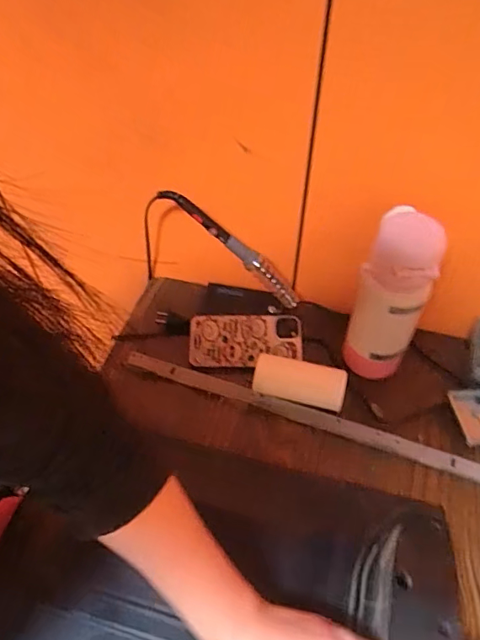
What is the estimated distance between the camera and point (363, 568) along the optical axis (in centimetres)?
44.1

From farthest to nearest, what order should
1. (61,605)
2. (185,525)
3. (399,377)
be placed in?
(399,377), (61,605), (185,525)

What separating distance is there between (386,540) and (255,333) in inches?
11.39

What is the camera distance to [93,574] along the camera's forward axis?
17.39 inches

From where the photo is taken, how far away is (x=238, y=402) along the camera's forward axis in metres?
0.595

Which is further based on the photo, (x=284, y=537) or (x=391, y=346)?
(x=391, y=346)

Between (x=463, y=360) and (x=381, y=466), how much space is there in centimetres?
16.9

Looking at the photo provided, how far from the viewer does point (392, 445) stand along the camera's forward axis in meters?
0.556

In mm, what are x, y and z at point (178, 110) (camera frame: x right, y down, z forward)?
(-70, -238, 551)

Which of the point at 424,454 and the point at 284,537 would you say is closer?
the point at 284,537

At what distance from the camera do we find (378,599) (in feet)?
1.400

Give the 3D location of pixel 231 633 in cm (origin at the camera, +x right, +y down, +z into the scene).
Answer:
(-0.7, 23.1, 35.7)

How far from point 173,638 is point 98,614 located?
7.0cm

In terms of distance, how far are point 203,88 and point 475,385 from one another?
46.0 cm

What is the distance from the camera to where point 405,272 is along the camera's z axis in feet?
1.528

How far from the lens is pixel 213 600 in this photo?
0.357 meters

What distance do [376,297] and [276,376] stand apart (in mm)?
157

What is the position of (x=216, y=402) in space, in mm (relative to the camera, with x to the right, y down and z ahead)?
(-30, 101, 599)

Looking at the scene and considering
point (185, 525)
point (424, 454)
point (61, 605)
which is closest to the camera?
point (185, 525)

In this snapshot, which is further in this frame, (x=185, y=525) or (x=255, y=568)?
(x=255, y=568)

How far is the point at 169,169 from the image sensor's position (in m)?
0.655

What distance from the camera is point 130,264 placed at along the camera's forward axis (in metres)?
0.741
